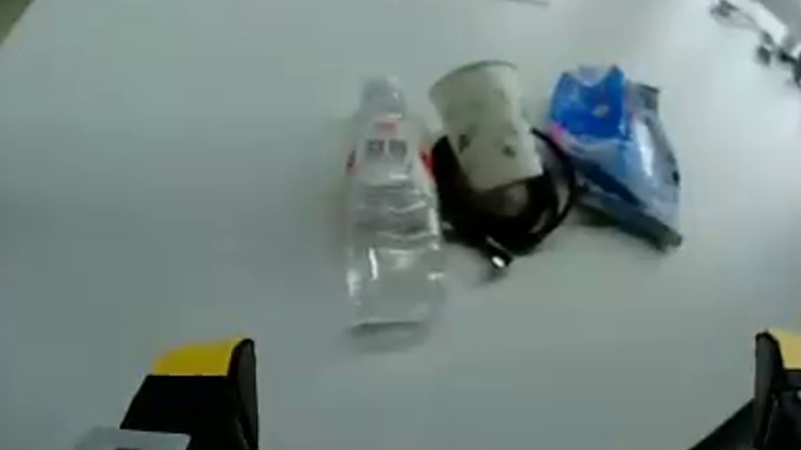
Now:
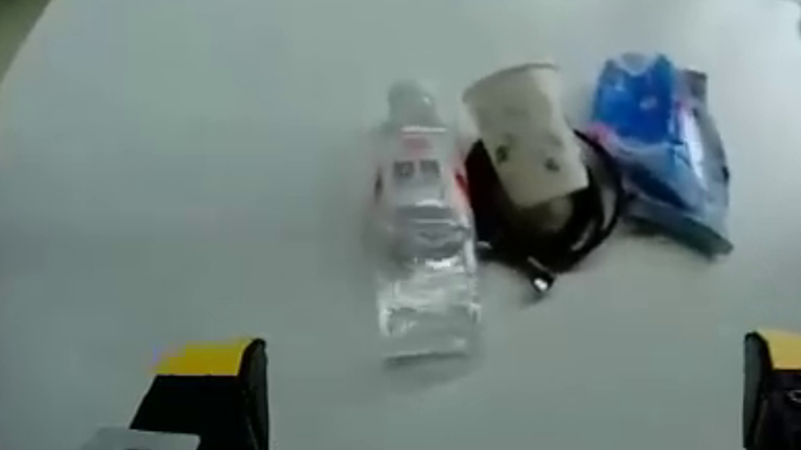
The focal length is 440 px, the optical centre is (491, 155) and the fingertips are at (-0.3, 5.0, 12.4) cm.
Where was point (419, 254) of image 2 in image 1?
[387, 226]
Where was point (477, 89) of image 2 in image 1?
[442, 85]
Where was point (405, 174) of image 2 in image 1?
[375, 150]
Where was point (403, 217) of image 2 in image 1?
[373, 191]
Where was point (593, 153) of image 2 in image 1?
[548, 149]
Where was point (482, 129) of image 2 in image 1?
[446, 122]
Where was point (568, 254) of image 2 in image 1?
[525, 237]
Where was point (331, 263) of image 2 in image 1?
[301, 242]
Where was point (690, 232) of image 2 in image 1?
[641, 224]
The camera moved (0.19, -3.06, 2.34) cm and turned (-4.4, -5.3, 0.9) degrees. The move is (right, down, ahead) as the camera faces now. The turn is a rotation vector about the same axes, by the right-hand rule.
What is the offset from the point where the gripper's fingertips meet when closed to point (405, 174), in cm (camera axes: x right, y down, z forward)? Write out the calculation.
Match in image 1: (375, 150)
Lens distortion: small
Corrected for the turn = (375, 150) rotated by (4.4, 5.3, -0.9) degrees = (417, 118)
Shift in y = 118 - 174 = -56 px
Pixels from centre = 118 - 155 = -37 px
Depth = (focal length * move down - pixels from centre * move ahead) / shift = (440 * (-3.06) - (-37) * 2.34) / (-56) = (-1346.4 - (-86.58)) / (-56) = -1259.82 / (-56) = 22.5 cm
Right of the camera = (x - centre x) * depth / focal length = (405 - 491) * 22.5 / 440 = -4.4 cm
Down from the camera = (y - centre y) * depth / focal length = (174 - 155) * 22.5 / 440 = 1.0 cm
Offset = (right, down, depth) - fingertips = (-4.4, 1.0, 22.5) - (-0.3, 5.0, 12.4) = (-4.1, -4.0, 10.1) cm
Between the fingers? no
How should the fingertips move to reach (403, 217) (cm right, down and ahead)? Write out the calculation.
Match in image 1: (373, 191)
Lens distortion: small
Corrected for the turn = (373, 191) rotated by (4.4, 5.3, -0.9) degrees = (416, 158)
Shift in y = 158 - 217 = -59 px
Pixels from centre = 158 - 155 = 3 px
Depth = (focal length * move down - pixels from centre * move ahead) / shift = (440 * (-3.06) - 3 * 2.34) / (-59) = (-1346.4 - 7.02) / (-59) = -1353.42 / (-59) = 22.9 cm
Right of the camera = (x - centre x) * depth / focal length = (403 - 491) * 22.9 / 440 = -4.6 cm
Down from the camera = (y - centre y) * depth / focal length = (217 - 155) * 22.9 / 440 = 3.2 cm
Offset = (right, down, depth) - fingertips = (-4.6, 3.2, 22.9) - (-0.3, 5.0, 12.4) = (-4.3, -1.8, 10.5) cm
Between the fingers? no
